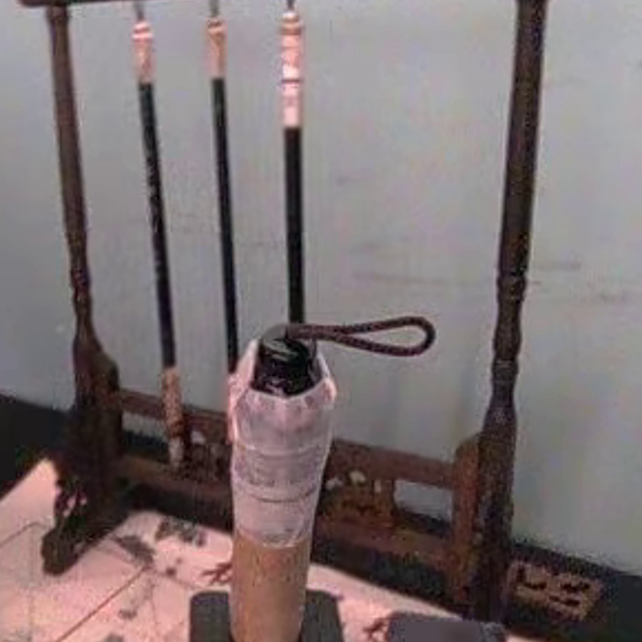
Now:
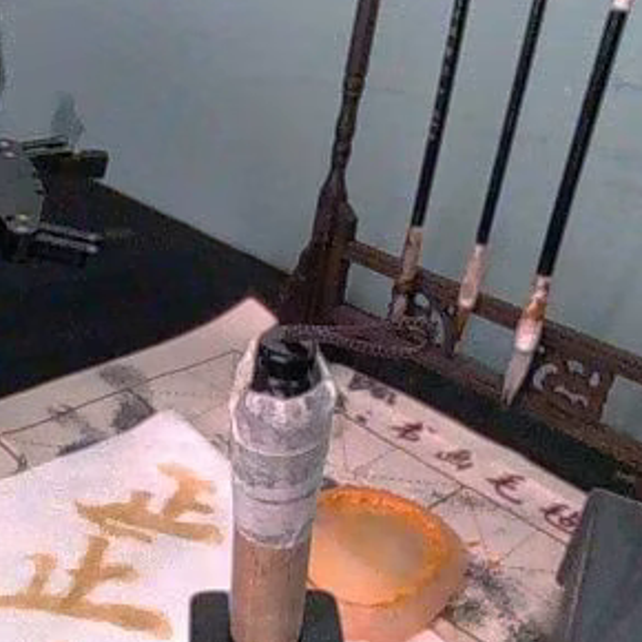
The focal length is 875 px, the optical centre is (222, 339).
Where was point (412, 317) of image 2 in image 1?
[193, 457]
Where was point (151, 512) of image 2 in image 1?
out of view
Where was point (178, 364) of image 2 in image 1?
out of view
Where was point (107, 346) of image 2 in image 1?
out of view
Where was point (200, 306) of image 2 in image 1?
out of view
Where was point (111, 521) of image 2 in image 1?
out of view
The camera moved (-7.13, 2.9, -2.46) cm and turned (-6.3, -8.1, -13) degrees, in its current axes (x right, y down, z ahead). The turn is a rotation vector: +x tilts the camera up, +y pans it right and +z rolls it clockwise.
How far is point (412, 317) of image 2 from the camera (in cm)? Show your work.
Same point in image 1: (193, 457)
Lens distortion: small
Without the rotation = (193, 457) rotated by (6.3, 8.1, 13) degrees = (301, 365)
Parallax in x = 301 - 412 = -111 px
Pixels from centre = 301 - 222 = 79 px
Depth = (focal length × move right - pixels from centre × move ahead) / parallax = (875 × (-7.13) - 79 × (-2.46)) / (-111) = (-6238.75 - (-194.34)) / (-111) = -6044.41 / (-111) = 54.5 cm
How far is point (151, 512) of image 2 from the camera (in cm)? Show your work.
Same point in image 1: out of view, so can't triangulate
Depth ≈ 47.3 cm
